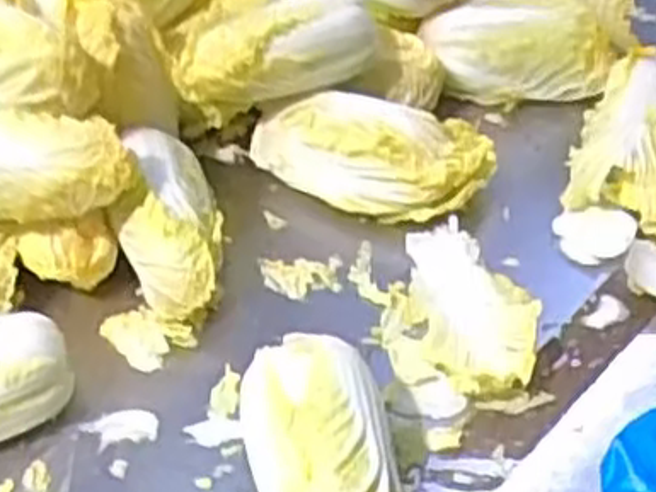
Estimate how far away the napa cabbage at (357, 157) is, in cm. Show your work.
Endpoints: (255, 126), (484, 186)
Real size ~ 16.1 cm
Apparent size = sqrt((484 - 255)**2 + (186 - 126)**2) = 237 px
Focal length ~ 1120 px
Distance from the camera = focal length * real size / apparent size = 1120 * 16.1 / 237 = 76.1 cm
